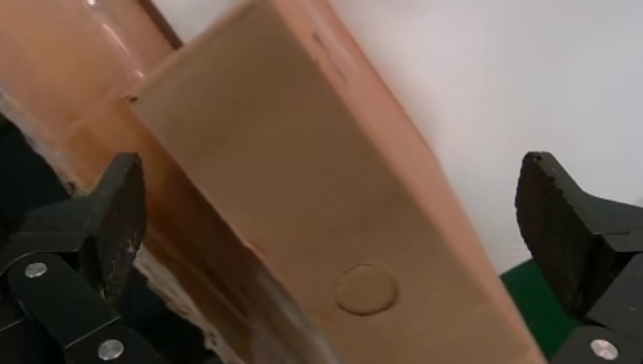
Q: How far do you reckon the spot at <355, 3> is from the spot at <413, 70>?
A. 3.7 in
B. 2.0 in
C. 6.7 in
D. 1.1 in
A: B.
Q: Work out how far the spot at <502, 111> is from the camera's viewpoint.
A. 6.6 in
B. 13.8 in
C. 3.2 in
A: B.
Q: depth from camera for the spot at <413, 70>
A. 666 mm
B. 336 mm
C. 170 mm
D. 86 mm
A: B.
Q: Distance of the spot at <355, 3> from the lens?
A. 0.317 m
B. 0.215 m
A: A.
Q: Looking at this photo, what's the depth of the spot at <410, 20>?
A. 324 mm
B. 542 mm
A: A.
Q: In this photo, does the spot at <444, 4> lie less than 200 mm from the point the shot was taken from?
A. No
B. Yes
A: A.
